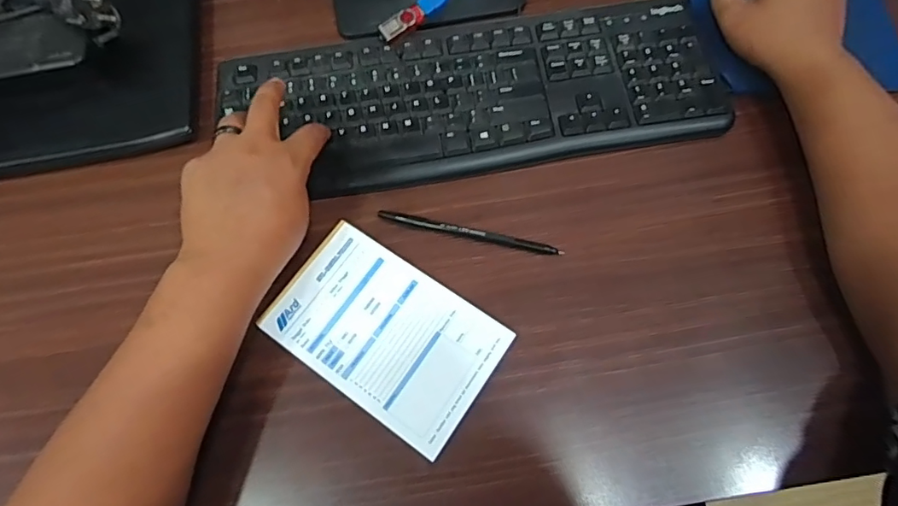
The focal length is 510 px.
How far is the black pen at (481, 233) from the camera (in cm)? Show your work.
Edge pixels: (377, 213), (563, 253)
Actual span across the view ~ 15.4 cm
Span in pixels = sqrt((563 - 377)**2 + (253 - 213)**2) = 190 px
Depth = focal length * actual span / span in pixels = 510 * 15.4 / 190 = 41.3 cm
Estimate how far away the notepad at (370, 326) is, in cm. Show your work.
Edge pixels: (301, 267), (474, 400)
Actual span across the view ~ 16.5 cm
Span in pixels = sqrt((474 - 301)**2 + (400 - 267)**2) = 218 px
Depth = focal length * actual span / span in pixels = 510 * 16.5 / 218 = 38.6 cm
